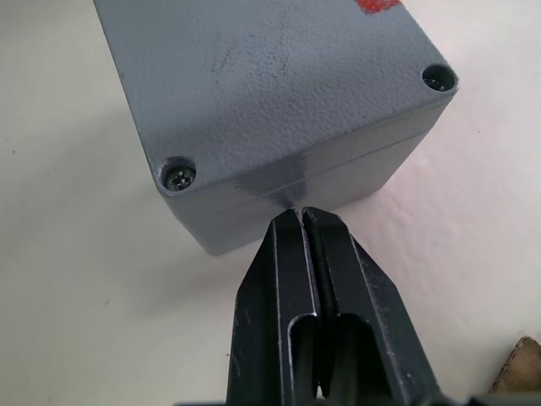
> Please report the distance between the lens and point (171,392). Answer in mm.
101
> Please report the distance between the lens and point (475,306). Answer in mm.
109
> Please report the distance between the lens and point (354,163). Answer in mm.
84
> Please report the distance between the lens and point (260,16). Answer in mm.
79
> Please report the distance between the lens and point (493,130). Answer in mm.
131
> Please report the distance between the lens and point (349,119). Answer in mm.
70
